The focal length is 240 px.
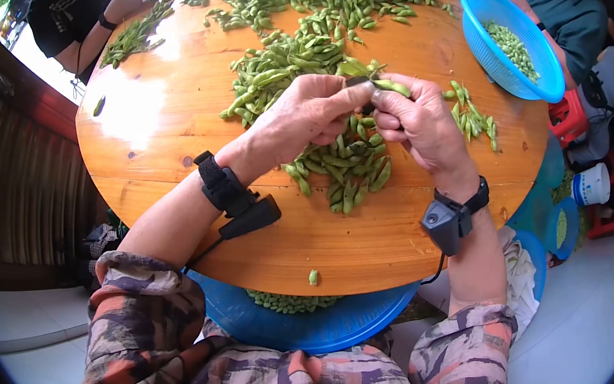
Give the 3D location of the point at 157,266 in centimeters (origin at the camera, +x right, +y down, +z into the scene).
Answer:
(-15.8, 8.5, 21.4)

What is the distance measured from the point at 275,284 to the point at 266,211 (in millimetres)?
95

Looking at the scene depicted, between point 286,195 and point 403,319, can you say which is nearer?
point 286,195

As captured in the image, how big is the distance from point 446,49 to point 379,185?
30.4 cm

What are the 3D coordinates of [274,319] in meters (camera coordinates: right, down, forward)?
(-0.057, 0.232, 0.389)

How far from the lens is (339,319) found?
0.375 m

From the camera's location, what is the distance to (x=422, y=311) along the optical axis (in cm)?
98.4

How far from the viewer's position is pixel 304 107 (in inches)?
8.23

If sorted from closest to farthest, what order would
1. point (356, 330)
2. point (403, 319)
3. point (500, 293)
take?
point (500, 293), point (356, 330), point (403, 319)

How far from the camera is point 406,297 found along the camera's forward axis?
0.313 m

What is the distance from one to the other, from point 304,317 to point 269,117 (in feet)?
1.176

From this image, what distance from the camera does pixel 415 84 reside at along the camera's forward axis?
208 millimetres

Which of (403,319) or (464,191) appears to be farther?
(403,319)

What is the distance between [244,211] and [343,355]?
23.2cm

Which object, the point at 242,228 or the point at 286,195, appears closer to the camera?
the point at 242,228

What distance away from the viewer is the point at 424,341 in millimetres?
254

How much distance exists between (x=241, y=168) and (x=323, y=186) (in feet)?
0.366

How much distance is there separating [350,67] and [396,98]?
0.189 feet

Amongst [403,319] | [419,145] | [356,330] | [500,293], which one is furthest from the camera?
[403,319]

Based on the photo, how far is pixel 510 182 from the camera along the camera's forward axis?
298 mm

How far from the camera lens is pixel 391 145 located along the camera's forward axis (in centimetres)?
30.4

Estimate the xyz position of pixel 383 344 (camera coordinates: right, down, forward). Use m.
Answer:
(0.149, 0.312, 0.398)

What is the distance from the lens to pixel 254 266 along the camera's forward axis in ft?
0.932
